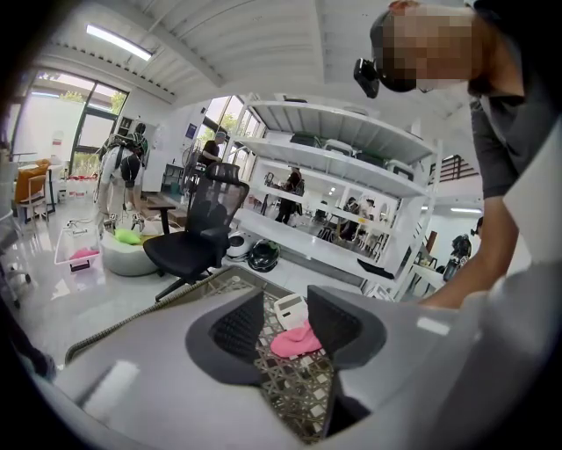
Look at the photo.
The estimated depth of the surface at (292, 279) from the camera is 139 cm.
Of the surface at (212, 254) and the surface at (381, 167), the camera is closer to the surface at (212, 254).
The estimated depth of the surface at (332, 175) from the camera is 152 cm.
Of the surface at (281, 174) and the surface at (340, 264), the camera is farther from the surface at (281, 174).
The surface at (169, 149) sits 270 cm from the camera.
The 3D distance between the surface at (292, 279) and the surface at (281, 174) comes to 141 cm.
